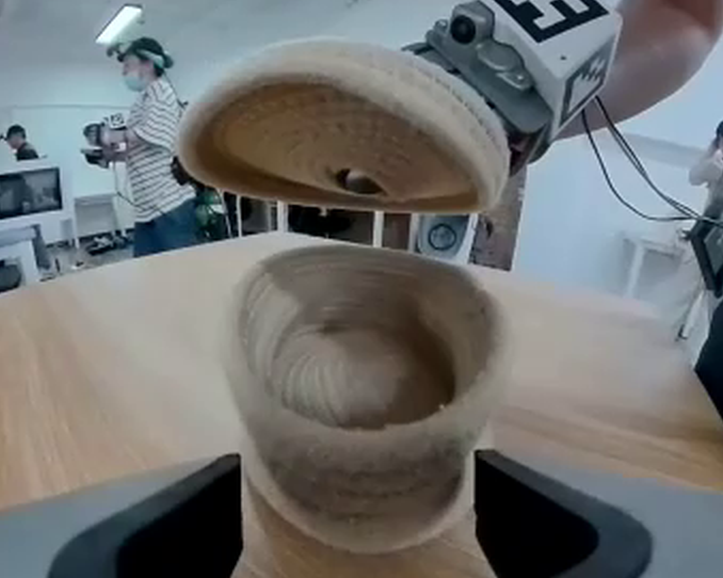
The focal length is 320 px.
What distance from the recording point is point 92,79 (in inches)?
133.58

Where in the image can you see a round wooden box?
[361,463]

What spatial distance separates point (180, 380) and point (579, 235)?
288.4cm

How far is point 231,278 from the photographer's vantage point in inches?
17.11

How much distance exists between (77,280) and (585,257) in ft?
9.813

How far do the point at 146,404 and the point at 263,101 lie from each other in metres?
0.198

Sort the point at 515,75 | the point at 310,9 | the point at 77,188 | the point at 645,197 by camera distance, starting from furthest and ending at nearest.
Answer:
the point at 77,188
the point at 310,9
the point at 645,197
the point at 515,75

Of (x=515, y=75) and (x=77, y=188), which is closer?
(x=515, y=75)

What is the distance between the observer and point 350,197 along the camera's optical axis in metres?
0.189

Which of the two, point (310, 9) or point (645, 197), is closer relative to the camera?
point (645, 197)

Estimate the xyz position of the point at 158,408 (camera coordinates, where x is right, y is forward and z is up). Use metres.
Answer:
(-0.131, 0.180, -0.077)

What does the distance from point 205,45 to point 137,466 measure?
220.45 inches

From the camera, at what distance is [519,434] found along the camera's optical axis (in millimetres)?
177

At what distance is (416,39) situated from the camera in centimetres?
250.9

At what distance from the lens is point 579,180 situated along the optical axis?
7.268ft

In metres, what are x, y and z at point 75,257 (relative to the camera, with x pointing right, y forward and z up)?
(-3.485, 3.156, 0.423)

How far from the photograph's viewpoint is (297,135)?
0.119 m

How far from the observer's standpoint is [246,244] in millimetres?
660
